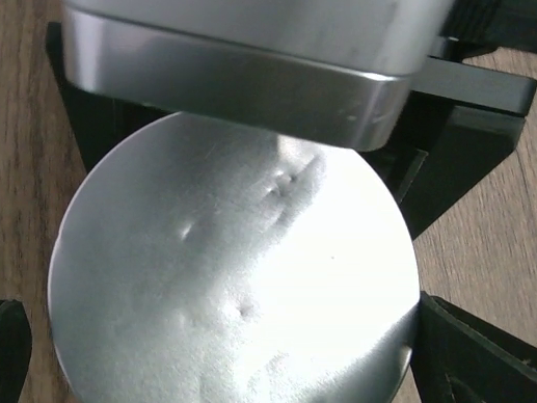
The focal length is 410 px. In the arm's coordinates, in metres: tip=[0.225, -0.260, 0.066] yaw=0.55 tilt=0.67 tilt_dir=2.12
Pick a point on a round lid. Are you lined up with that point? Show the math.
Round lid: pixel (232, 276)
Where the gripper would land if it went straight down: (217, 324)
Gap right in the image ≈ 0.003 m
Gap up in the image ≈ 0.011 m
Image right, in the arm's axes = (cos(yaw), sin(yaw)) = (cos(0.55), sin(0.55)) = (0.853, 0.523)
Image up, in the arm's axes = (-sin(yaw), cos(yaw)) = (-0.523, 0.853)
Move = gap right × image right + gap up × image up = 0.003 × (0.853, 0.523) + 0.011 × (-0.523, 0.853) = (-0.003, 0.011) m
Goal = tip + move = (0.225, -0.260) + (-0.003, 0.011) = (0.222, -0.249) m
Distance to move = √((-0.003)² + 0.011²) = 0.011 m
Lined up (within 0.02 m)? 0.011 < 0.02, so yes
